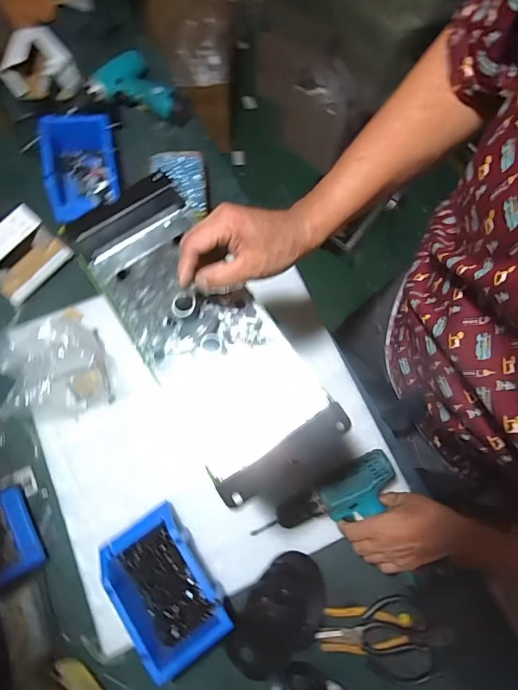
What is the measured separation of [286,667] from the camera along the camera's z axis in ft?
1.892

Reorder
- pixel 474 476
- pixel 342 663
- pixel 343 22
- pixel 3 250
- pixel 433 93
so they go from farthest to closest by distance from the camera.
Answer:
pixel 343 22 > pixel 3 250 > pixel 342 663 > pixel 474 476 > pixel 433 93

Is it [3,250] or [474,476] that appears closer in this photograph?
[474,476]

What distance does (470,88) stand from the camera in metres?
0.336

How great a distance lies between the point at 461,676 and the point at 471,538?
0.265 m

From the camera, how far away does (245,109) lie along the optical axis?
1778 millimetres

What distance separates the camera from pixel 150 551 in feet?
1.961

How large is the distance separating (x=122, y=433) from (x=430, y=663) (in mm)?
562

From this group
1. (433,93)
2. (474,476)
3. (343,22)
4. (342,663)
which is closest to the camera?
(433,93)

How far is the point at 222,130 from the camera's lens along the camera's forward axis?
1558 mm

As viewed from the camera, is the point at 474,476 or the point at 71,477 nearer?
the point at 474,476

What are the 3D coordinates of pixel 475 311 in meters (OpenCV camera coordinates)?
(0.172, -0.026, 0.322)

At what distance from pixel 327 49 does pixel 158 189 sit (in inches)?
55.44

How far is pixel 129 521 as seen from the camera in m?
0.614

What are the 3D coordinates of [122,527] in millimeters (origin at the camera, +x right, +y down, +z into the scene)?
(-204, 274, 609)

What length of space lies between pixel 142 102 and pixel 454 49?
68.5cm

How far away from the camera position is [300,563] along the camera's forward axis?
1.978ft

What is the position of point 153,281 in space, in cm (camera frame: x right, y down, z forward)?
(-12.2, -7.3, 47.2)

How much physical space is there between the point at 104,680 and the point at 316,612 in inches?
12.16

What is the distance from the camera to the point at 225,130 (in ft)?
5.148

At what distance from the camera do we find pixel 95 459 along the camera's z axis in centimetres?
65.0

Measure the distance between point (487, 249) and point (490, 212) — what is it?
0.025 metres

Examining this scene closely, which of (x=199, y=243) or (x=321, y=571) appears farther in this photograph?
(x=321, y=571)
